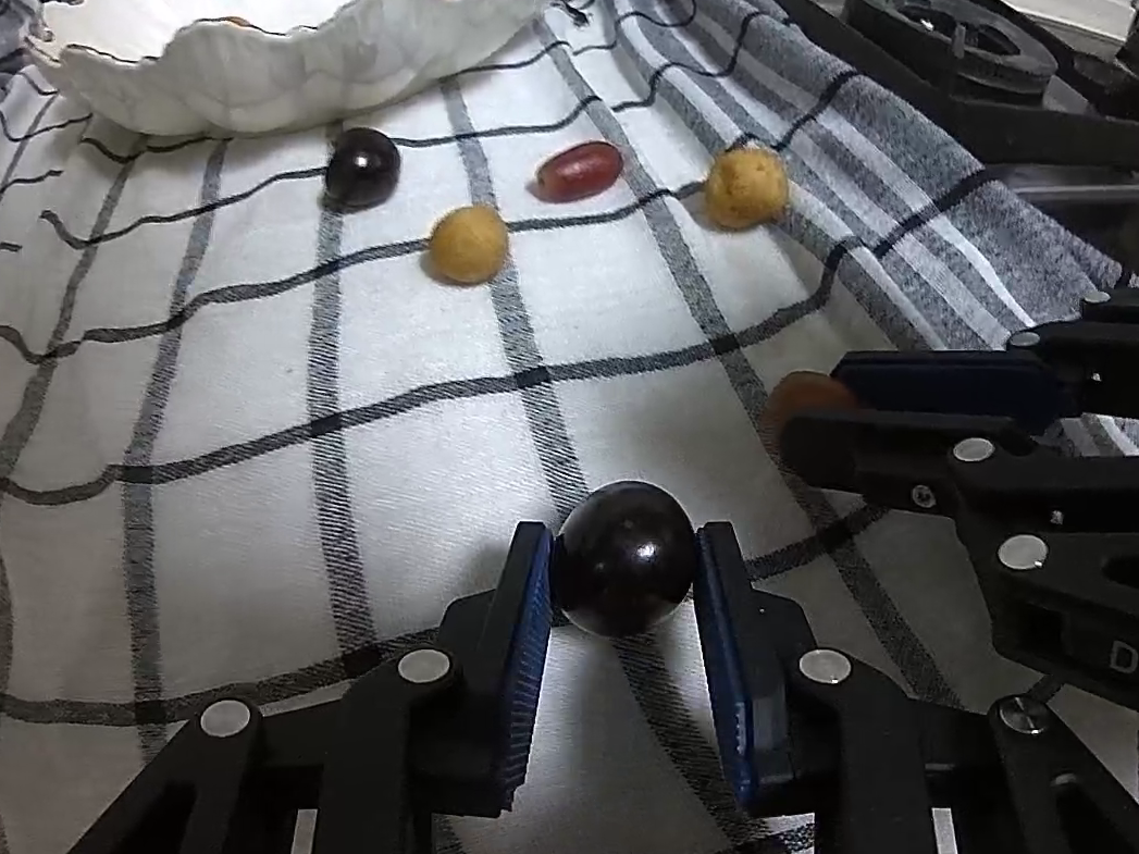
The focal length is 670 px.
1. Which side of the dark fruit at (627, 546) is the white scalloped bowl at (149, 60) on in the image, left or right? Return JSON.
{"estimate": "left"}
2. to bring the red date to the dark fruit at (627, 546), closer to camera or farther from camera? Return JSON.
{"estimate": "closer"}
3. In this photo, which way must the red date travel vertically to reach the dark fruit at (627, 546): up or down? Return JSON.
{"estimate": "down"}
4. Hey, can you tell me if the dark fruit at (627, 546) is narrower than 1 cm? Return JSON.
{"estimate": false}
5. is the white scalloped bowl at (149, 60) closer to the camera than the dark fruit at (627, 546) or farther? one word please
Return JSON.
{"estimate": "farther"}
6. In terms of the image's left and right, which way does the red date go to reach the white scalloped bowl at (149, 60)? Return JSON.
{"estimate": "left"}
